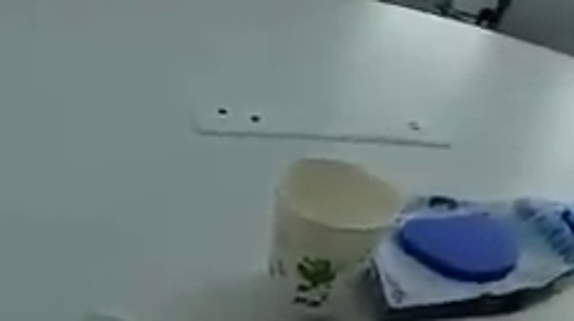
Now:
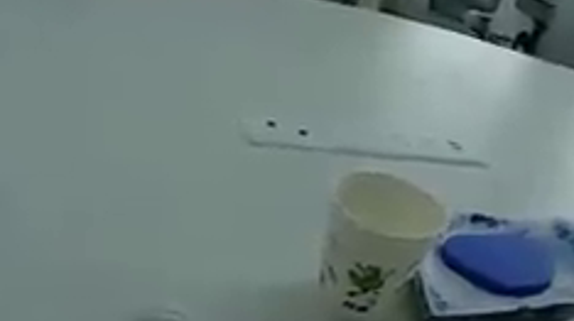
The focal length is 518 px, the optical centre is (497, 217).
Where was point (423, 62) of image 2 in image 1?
[383, 42]
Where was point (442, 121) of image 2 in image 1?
[401, 100]
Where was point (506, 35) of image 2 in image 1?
[469, 12]
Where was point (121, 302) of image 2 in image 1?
[68, 308]
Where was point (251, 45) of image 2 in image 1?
[204, 30]
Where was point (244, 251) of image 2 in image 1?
[192, 246]
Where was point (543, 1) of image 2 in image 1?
out of view
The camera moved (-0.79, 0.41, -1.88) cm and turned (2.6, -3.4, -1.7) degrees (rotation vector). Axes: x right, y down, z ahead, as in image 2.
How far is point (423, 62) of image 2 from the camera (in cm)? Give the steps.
In image 1: (383, 42)
Lens distortion: too large to triangulate
Depth by eye ≈ 85.7 cm
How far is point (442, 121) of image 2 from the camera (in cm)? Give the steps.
In image 1: (401, 100)
Lens distortion: small
With the camera's turn undone = (401, 100) rotated by (-2.6, 3.4, 1.7) degrees = (436, 123)
Parallax in x = 436 − 442 = -6 px, too small to triangulate
Depth by eye ≈ 67.4 cm
